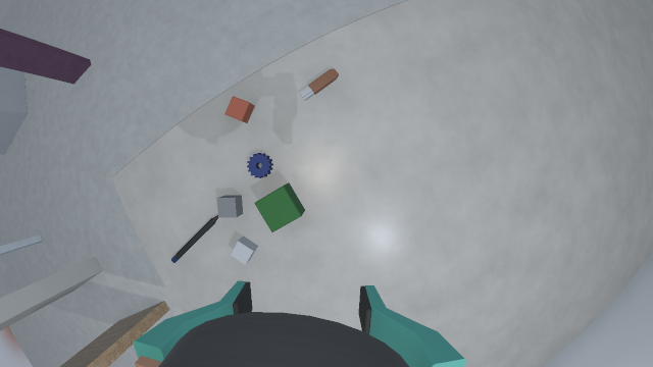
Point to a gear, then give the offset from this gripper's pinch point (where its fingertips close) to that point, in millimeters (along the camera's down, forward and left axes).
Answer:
(255, 165), offset (-84, 202, 78)

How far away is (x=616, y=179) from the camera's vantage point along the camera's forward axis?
332mm

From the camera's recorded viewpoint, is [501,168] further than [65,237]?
No

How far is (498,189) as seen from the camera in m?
0.34

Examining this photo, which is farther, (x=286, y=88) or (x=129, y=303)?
(x=129, y=303)

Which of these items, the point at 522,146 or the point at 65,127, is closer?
the point at 522,146

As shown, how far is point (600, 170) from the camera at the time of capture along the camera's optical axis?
33.3 cm

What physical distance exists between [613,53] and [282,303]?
0.80 m

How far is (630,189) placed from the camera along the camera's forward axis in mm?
331

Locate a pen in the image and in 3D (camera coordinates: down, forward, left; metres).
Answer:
[195,239], at (0.079, 0.358, 0.185)

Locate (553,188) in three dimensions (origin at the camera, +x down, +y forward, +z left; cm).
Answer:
(0.7, 34.1, -36.3)

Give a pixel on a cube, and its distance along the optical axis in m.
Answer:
[280,207], 0.317 m

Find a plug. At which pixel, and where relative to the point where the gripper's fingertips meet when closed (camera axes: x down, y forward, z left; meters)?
(319,84), offset (-0.186, 0.192, -0.003)

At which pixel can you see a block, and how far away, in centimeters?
(240, 109), 32.4 centimeters

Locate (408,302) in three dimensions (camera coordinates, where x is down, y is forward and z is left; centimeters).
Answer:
(17.1, 36.4, -11.8)

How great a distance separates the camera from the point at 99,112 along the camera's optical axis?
3.906 feet

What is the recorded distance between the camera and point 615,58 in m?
0.31

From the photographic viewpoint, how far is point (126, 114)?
1.19 metres

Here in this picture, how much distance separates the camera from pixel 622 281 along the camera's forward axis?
34.8cm

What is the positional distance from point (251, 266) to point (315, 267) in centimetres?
9.0

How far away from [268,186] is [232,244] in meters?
0.10

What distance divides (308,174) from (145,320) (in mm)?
1313
